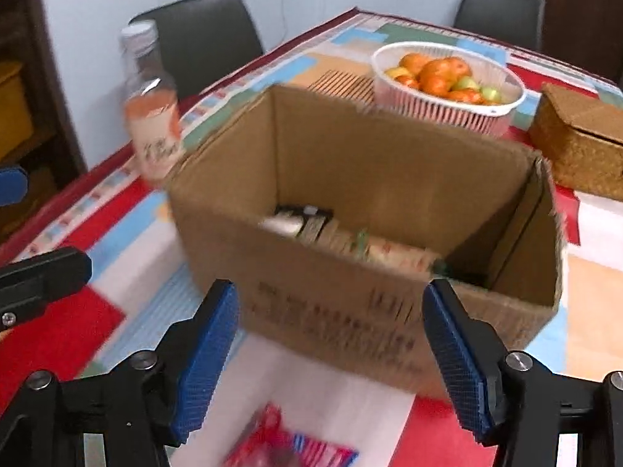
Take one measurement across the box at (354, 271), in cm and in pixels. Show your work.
Physical span ≈ 19.5 cm
Opposite edges: (331, 363), (395, 114)
Apparent span = √((395 - 331)² + (363 - 114)²) = 257 px
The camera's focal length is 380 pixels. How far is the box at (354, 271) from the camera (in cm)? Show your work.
Depth = focal length × physical span / apparent span = 380 × 19.5 / 257 = 28.8 cm
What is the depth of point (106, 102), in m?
0.946
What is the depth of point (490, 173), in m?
0.279
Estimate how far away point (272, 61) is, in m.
0.738
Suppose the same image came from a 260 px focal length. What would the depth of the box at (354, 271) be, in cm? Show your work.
Depth = focal length × physical span / apparent span = 260 × 19.5 / 257 = 19.7 cm
